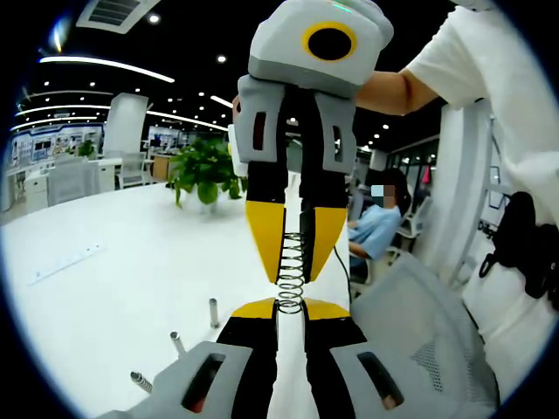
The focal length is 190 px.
Is the point at <395, 220> nearer the camera than the point at <388, 294>, or is it the reverse?
a. the point at <388, 294>
b. the point at <395, 220>

a

Could you estimate how far the point at <332, 298> is from the camera?
a. 15.9 centimeters
b. 55.3 centimeters
c. 24.1 centimeters
d. 36.5 centimeters

d

From the camera, how far is the point at <404, 236>?
a. 295.8 centimeters
b. 428.5 centimeters
c. 204.1 centimeters

c

Depth of the point at <150, 217> from the viewer?
a. 173.1 centimeters
b. 30.4 centimeters
c. 96.9 centimeters
d. 54.3 centimeters

d

Is the gap between the camera and the point at <338, 279> smaller than 60 centimeters?
a. Yes
b. No

a

Camera-to-point at <291, 342> range?
a. 11.6 centimeters
b. 24.0 centimeters
c. 49.8 centimeters

b

